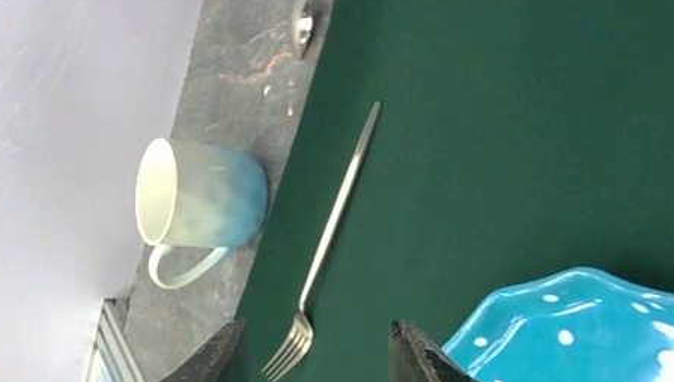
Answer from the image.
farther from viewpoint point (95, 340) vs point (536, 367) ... Point (95, 340).
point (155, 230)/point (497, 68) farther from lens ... Point (155, 230).
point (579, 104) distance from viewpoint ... 32.2 cm.
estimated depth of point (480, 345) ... 33.6 cm.
